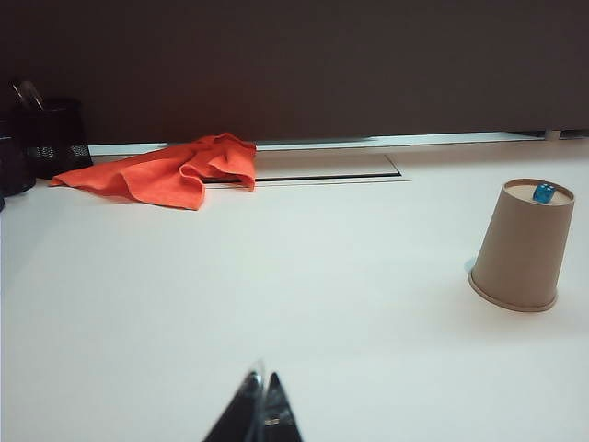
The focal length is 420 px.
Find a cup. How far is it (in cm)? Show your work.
Pixel: (521, 247)
Edge pixels: (508, 308), (532, 179)
Span in pixels = √((532 − 508)² + (308 − 179)²) = 131 px
Real span ≈ 11.2 cm
Depth = focal length × real span / span in pixels = 420 × 11.2 / 131 = 35.9 cm
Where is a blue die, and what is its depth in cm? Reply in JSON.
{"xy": [545, 194], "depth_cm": 32.6}
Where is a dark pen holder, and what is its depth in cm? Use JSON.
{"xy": [51, 135], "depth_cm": 59.1}
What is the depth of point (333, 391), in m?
0.280
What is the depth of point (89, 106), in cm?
64.3
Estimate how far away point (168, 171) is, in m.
0.590
